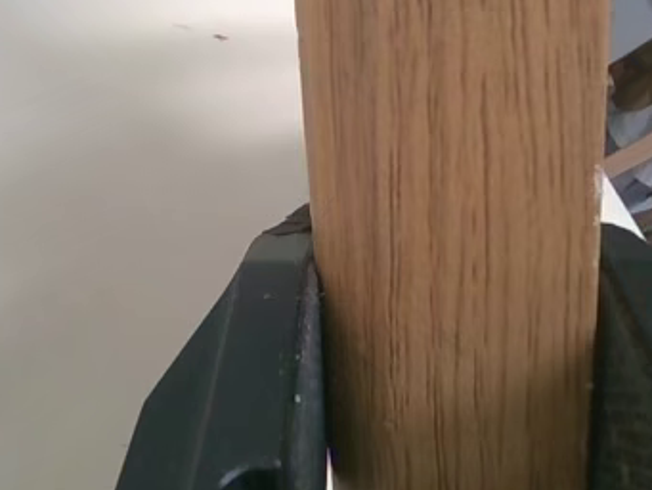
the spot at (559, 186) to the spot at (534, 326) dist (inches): 0.5
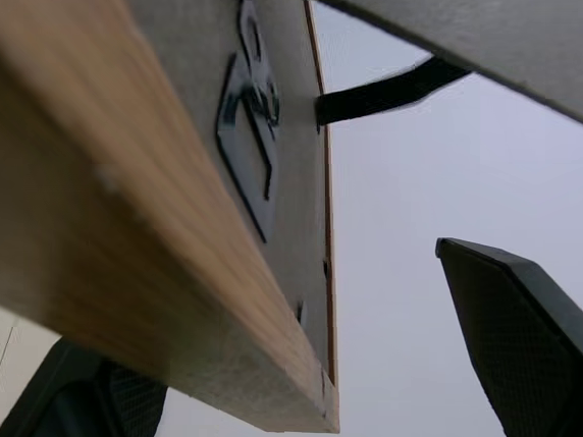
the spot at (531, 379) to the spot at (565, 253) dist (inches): 23.5
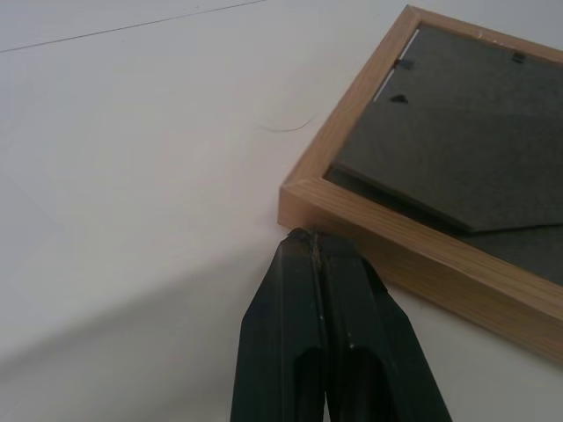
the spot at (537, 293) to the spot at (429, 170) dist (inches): 1.5
